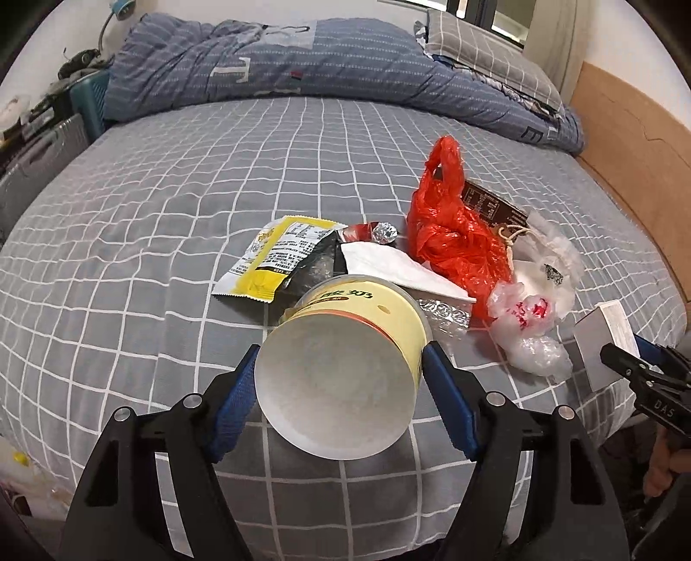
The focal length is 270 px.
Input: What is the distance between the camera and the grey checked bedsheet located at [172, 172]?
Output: 34 cm.
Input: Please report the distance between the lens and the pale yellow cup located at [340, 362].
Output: 9 cm.
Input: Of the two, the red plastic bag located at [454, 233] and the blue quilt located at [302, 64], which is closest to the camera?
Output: The red plastic bag.
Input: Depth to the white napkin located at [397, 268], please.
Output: 19 cm.
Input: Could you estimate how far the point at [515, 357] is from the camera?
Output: 18 cm.
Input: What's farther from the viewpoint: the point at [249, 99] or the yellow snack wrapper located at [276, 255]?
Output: The point at [249, 99].
